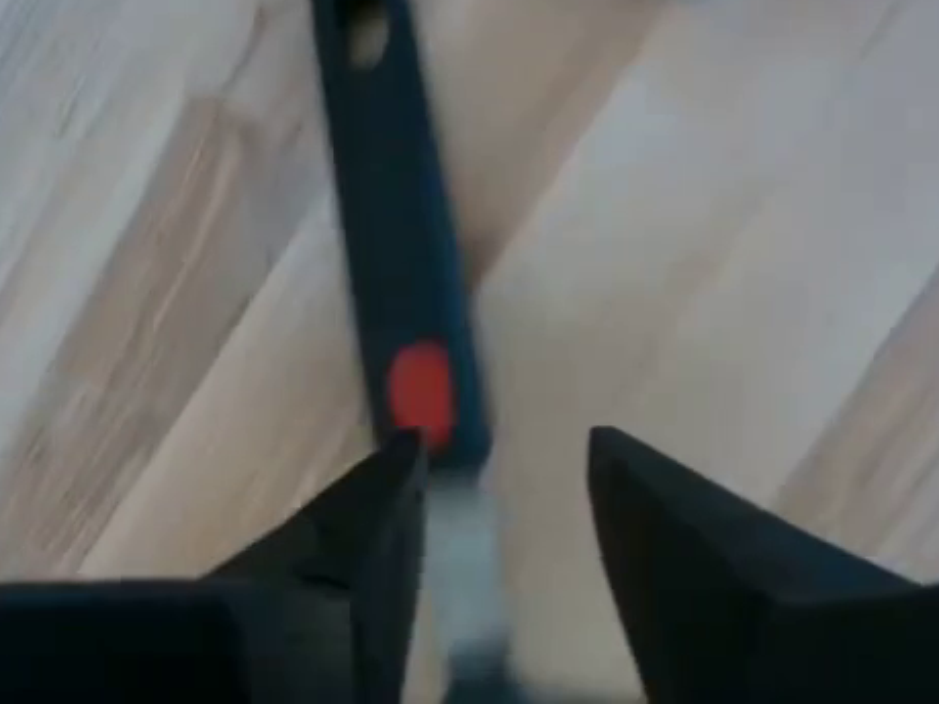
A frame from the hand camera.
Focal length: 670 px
Would the tool's pointing direction hit within 1.8 centimeters of the handle? Write 1 for yes and 0 for no.
0

How far must the end effector move forward until its tips are level with the handle, in centimeters?
approx. 4.1 centimeters

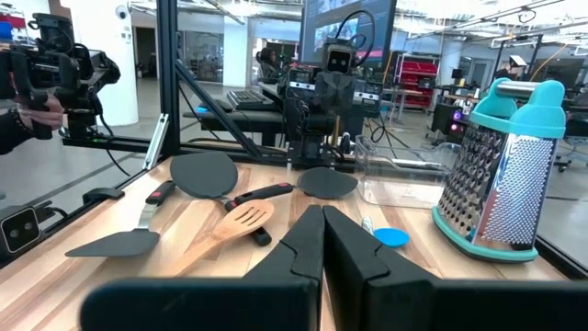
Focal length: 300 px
How far must the end effector move forward until its tips are level with the grater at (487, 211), in centimeters?
approx. 27.7 centimeters

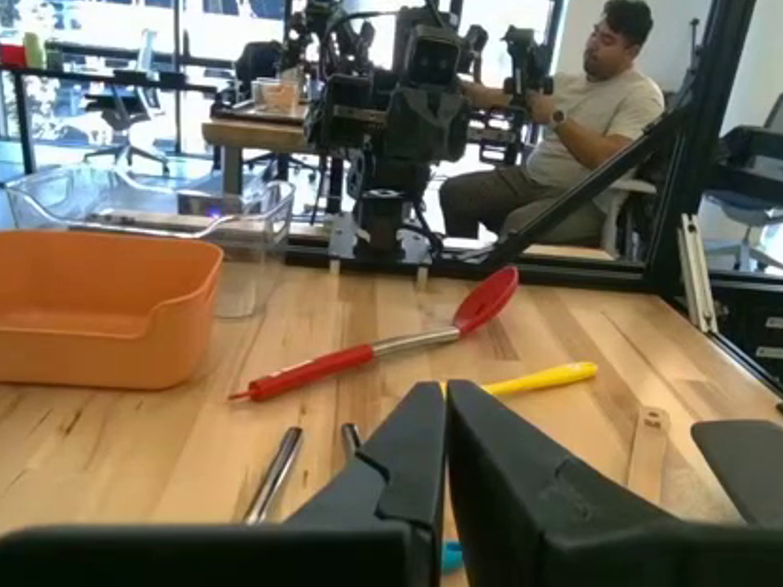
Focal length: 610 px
How far must the end effector move forward until its tips are level with the yellow spoon, in centimeters?
approx. 38.1 centimeters

